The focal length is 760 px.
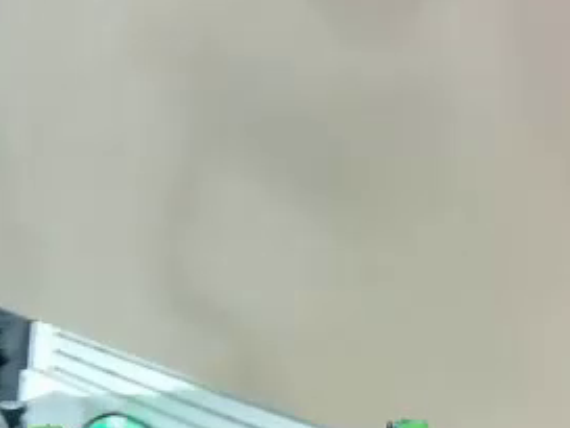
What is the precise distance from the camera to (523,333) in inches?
24.73

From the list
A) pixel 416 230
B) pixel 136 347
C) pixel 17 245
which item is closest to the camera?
pixel 416 230

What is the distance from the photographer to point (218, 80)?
2.800 ft

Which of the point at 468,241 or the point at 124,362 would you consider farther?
the point at 124,362

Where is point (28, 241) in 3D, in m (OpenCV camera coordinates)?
(-0.370, 0.037, 1.052)

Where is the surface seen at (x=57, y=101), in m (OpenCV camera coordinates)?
(-0.320, -0.163, 1.035)

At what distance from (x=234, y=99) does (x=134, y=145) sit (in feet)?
0.547

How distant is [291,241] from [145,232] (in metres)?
0.216

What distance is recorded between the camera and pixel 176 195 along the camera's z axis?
87.9 centimetres

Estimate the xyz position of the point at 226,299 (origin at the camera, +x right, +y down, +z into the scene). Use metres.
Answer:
(-0.064, 0.094, 0.826)

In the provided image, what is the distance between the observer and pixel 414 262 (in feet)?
2.286

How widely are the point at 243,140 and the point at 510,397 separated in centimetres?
39.4

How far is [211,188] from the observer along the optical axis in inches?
33.37

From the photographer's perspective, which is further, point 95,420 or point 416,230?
point 95,420

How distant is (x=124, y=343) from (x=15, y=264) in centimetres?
26.4

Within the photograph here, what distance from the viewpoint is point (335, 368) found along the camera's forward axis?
738mm

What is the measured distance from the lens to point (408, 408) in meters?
0.686

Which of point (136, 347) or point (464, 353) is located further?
point (136, 347)

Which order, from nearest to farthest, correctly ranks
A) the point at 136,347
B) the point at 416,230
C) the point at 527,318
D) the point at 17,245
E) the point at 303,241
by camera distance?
the point at 527,318 → the point at 416,230 → the point at 303,241 → the point at 136,347 → the point at 17,245

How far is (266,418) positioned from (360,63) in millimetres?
471

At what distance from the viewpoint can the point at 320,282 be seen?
754mm

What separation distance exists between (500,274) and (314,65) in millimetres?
291

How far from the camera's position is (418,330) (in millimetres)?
687
